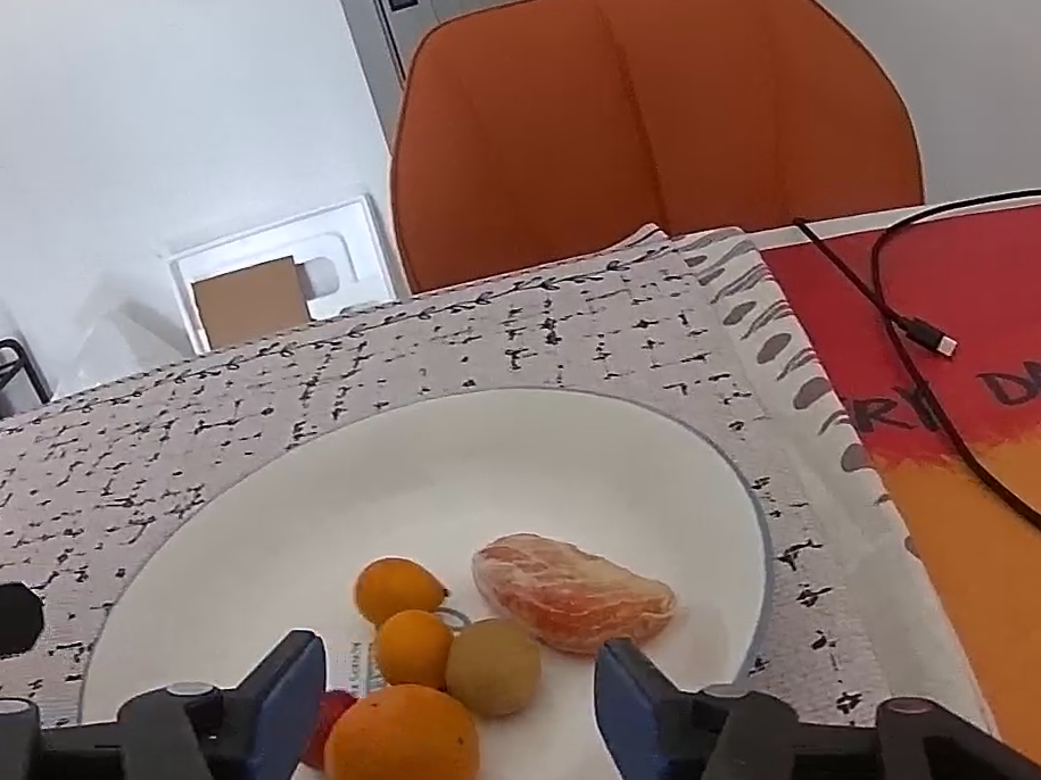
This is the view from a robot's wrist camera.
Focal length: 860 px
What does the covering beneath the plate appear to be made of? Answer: Printed fabric.
I'd like to know the width of the green-brown fruit located at [493, 665]. Measure in inches. Digits only. Answer: 1.0
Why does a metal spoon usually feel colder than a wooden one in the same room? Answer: Metal conducts heat away from the hand more quickly than wood does.
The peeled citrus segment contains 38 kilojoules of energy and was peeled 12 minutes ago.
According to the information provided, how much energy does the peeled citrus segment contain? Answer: 38 kilojoules.
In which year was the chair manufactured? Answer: The photo does not show that.
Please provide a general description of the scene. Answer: A gripper is positioned over a plate holding several round fruits and a peeled citrus segment, on a table covered with a patterned cloth. An orange chair stands behind the table, and a black cable lies on a red and orange surface to the right. White packaging with a brown piece on it is visible in the background.
